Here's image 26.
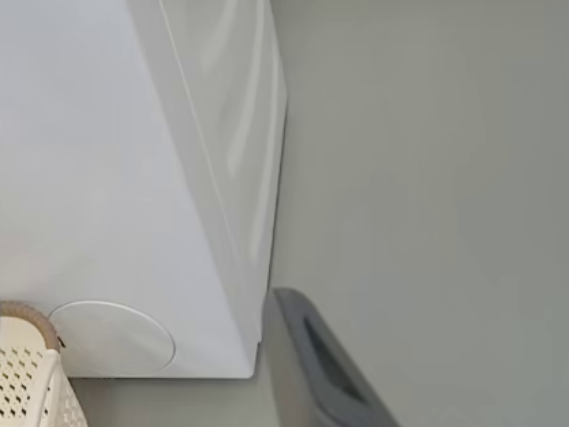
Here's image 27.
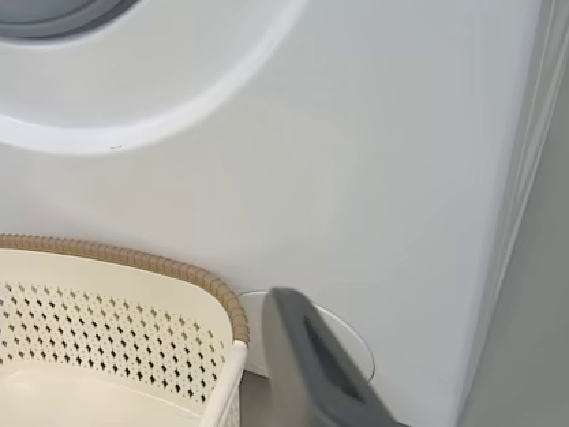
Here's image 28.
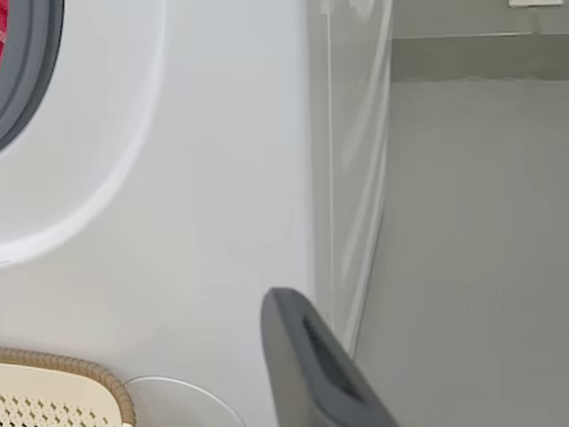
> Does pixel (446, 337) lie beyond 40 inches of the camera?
nope
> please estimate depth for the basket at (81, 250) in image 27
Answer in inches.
19.1 inches
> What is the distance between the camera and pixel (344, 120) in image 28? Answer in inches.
17.3 inches
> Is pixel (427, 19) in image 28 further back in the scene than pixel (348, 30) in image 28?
yep
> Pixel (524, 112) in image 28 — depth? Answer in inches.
38.5 inches
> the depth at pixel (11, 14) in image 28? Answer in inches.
13.6 inches
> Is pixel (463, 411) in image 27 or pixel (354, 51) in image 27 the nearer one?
pixel (354, 51) in image 27
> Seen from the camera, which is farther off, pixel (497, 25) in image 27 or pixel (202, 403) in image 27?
pixel (202, 403) in image 27
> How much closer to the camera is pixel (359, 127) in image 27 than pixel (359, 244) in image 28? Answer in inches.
10.1 inches
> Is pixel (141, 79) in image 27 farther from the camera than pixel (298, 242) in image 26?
nope
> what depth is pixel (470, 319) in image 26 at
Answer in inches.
22.9 inches
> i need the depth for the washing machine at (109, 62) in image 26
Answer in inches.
13.5 inches
